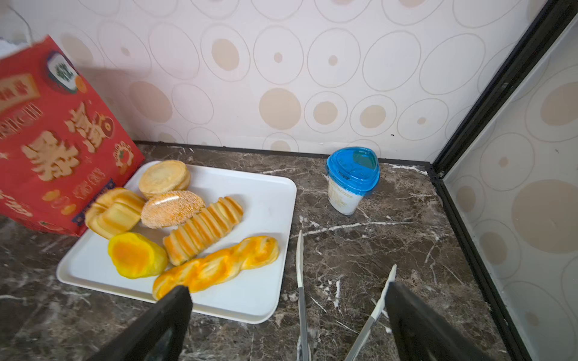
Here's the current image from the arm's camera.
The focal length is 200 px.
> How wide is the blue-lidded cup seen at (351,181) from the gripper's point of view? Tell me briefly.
90 millimetres wide.
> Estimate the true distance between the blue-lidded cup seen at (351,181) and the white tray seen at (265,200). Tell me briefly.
Around 187 millimetres.
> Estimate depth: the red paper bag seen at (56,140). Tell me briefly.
Close to 332 millimetres.
